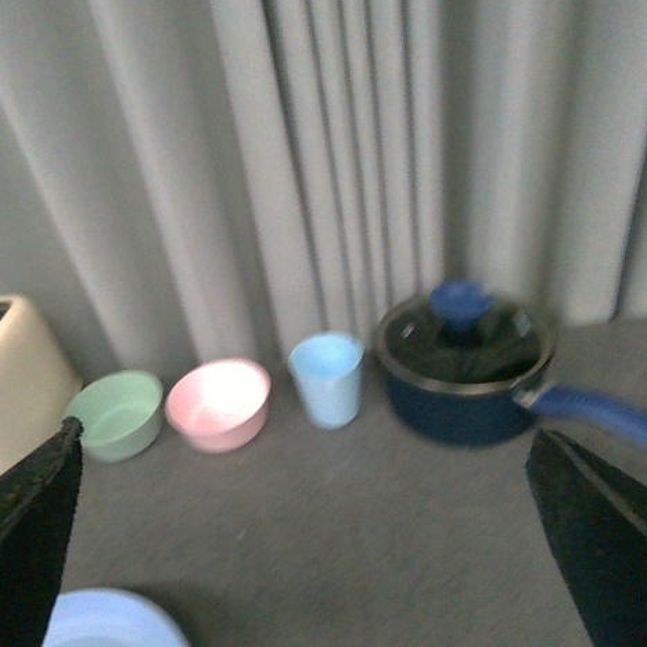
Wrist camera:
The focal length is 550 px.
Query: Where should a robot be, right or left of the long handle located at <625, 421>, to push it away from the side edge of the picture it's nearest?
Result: Right.
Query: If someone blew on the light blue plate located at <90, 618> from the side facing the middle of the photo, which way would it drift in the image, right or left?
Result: Left.
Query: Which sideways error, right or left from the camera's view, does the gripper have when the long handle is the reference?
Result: Left.
